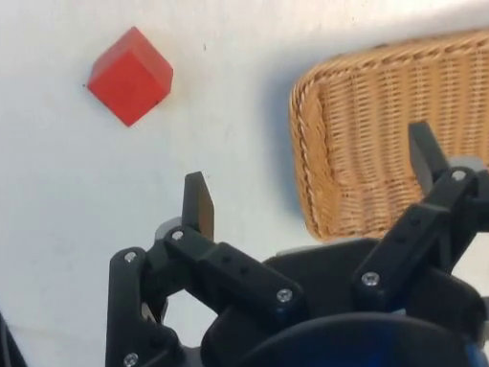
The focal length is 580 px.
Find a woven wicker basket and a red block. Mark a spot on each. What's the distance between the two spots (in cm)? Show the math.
Woven wicker basket: pixel (462, 81), depth ≈ 51.5 cm
Red block: pixel (130, 79), depth ≈ 46.8 cm
Difference in the image plane ≈ 28.4 cm
Depth difference = 51.5 − 46.8 = 4.7 cm
Distance = √(difference in the image plane² + depth difference²) = √(28.4² + 4.7²) = 28.8 cm
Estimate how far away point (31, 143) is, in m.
0.56
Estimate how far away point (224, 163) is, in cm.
57.9
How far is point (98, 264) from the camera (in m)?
0.66
